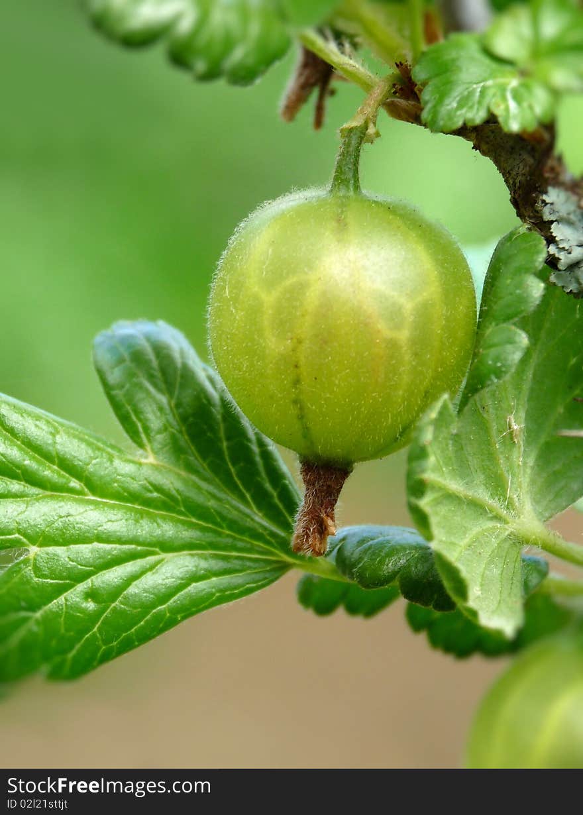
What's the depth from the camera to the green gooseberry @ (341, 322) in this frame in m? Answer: 0.079
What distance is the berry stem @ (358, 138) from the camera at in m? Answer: 0.083
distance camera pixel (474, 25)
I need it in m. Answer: 0.076
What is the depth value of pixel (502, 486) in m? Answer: 0.088
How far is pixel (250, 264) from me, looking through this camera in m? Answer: 0.081
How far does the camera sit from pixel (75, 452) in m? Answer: 0.091
